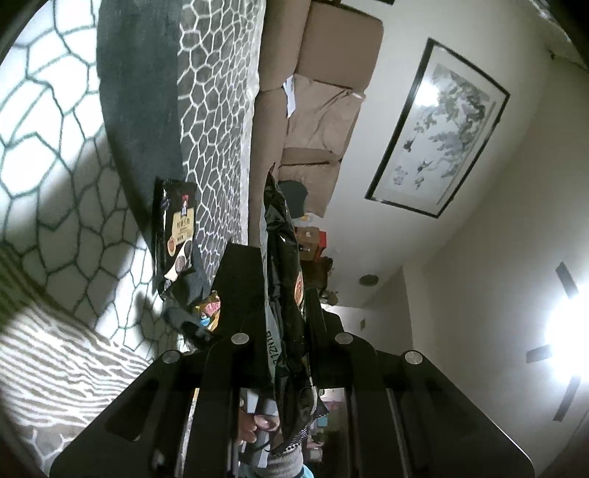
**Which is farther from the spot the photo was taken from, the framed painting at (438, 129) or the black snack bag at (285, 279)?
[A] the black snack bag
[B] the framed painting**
B

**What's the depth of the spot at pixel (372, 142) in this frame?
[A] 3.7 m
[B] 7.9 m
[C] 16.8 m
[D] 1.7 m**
D

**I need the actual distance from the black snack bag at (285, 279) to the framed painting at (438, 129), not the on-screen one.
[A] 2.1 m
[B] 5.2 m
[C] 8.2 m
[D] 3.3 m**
A

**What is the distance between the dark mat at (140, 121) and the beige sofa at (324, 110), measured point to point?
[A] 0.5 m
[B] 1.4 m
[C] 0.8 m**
B

